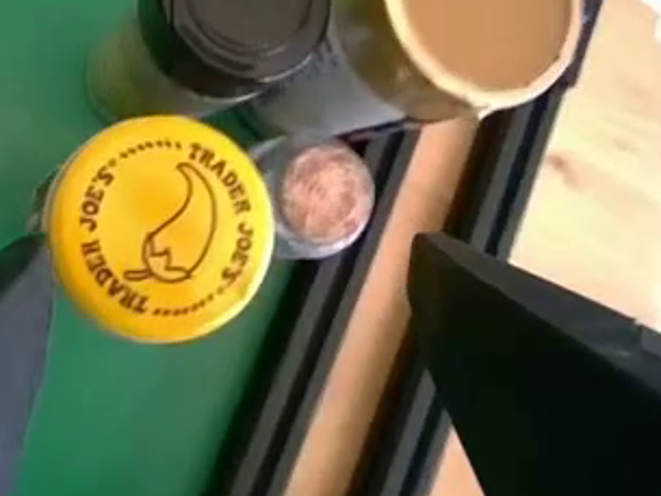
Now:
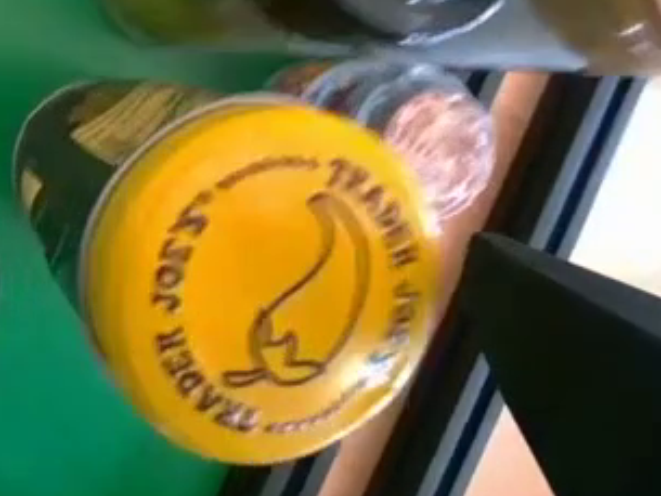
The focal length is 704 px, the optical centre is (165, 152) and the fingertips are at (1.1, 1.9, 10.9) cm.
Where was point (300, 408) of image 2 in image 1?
[177, 300]
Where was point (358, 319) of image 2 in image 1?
[212, 243]
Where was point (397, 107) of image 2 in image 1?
[294, 157]
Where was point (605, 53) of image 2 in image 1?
[401, 100]
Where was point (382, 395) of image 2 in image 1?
[239, 302]
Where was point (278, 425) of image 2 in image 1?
[163, 310]
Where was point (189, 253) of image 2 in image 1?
[102, 195]
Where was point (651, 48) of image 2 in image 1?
[419, 90]
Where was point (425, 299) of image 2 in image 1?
[259, 236]
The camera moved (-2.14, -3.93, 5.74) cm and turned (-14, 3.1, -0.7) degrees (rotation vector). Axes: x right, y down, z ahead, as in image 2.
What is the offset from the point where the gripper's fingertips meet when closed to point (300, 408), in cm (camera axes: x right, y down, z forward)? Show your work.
Match in image 1: (177, 300)
Lens distortion: small
Corrected for the turn = (177, 300) rotated by (14, -3.1, 0.7) degrees = (138, 126)
Parallax in y = 126 − 408 = -282 px
Pixels from centre = 126 − 152 = -26 px
Depth = (focal length × move down − pixels from centre × move ahead) / parallax = (704 × (-3.93) − (-26) × 5.74) / (-282) = (-2766.72 − (-149.24)) / (-282) = -2617.48 / (-282) = 9.3 cm
Right of the camera = (x − centre x) × depth / focal length = (300 − 165) × 9.3 / 704 = 1.8 cm
Down from the camera = (y − centre y) × depth / focal length = (408 − 152) × 9.3 / 704 = 3.4 cm
Offset = (right, down, depth) − fingertips = (1.8, 3.4, 9.3) − (1.1, 1.9, 10.9) = (0.7, 1.5, -1.6) cm
If I closed now, would that point be between the fingertips? yes
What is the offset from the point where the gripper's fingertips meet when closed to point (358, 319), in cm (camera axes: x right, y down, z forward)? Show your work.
Match in image 1: (212, 243)
Lens distortion: small
Corrected for the turn = (212, 243) rotated by (14, -3.1, 0.7) degrees = (174, 70)
Parallax in y = 70 − 319 = -249 px
Pixels from centre = 70 − 152 = -82 px
Depth = (focal length × move down − pixels from centre × move ahead) / parallax = (704 × (-3.93) − (-82) × 5.74) / (-249) = (-2766.72 − (-470.68)) / (-249) = -2296.04 / (-249) = 9.2 cm
Right of the camera = (x − centre x) × depth / focal length = (358 − 165) × 9.2 / 704 = 2.5 cm
Down from the camera = (y − centre y) × depth / focal length = (319 − 152) × 9.2 / 704 = 2.2 cm
Offset = (right, down, depth) − fingertips = (2.5, 2.2, 9.2) − (1.1, 1.9, 10.9) = (1.4, 0.3, -1.7) cm
If I closed now, would that point be between the fingertips? yes
